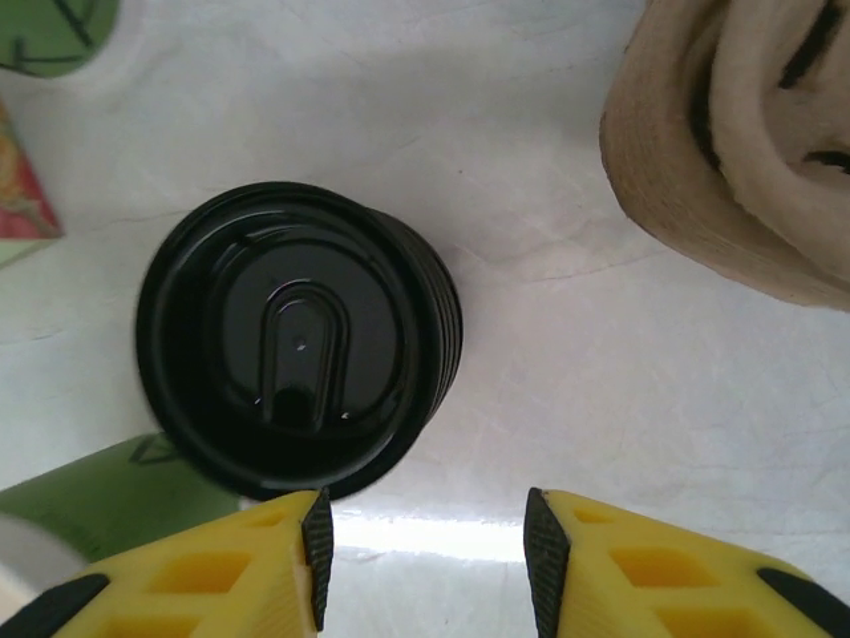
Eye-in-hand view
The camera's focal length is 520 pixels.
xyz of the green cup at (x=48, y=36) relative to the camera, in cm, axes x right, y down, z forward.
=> (-12.3, -9.5, 17.3)
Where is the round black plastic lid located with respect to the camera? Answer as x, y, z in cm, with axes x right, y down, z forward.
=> (-3.7, 0.3, 16.3)
